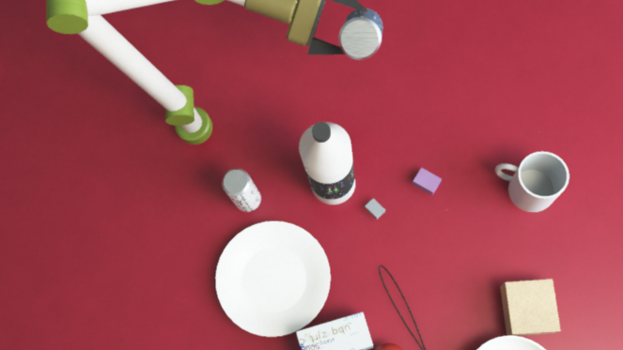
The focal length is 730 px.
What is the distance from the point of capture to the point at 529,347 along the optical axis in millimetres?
1302

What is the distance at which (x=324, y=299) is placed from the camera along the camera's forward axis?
1366 millimetres

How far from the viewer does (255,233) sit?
1.420m

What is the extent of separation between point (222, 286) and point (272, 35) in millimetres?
549

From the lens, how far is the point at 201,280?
142.2cm

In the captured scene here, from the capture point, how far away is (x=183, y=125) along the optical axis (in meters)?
1.434

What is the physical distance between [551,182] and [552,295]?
0.230 meters

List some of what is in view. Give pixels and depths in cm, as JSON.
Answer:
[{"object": "block", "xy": [375, 208], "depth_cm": 141.5}, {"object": "plate", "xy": [272, 279], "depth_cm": 140.6}, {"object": "bottle", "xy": [328, 161], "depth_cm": 120.4}, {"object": "can", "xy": [241, 190], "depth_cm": 132.6}]

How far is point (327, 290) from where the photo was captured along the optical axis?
1370mm

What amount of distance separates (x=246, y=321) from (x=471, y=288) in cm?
42.8

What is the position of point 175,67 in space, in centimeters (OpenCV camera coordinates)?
(-29.4, -23.3, 155.8)

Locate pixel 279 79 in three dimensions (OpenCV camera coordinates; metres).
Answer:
(-0.068, -0.201, 1.528)

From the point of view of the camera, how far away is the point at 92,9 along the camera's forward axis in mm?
1020

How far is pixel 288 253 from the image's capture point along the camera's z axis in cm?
141.7
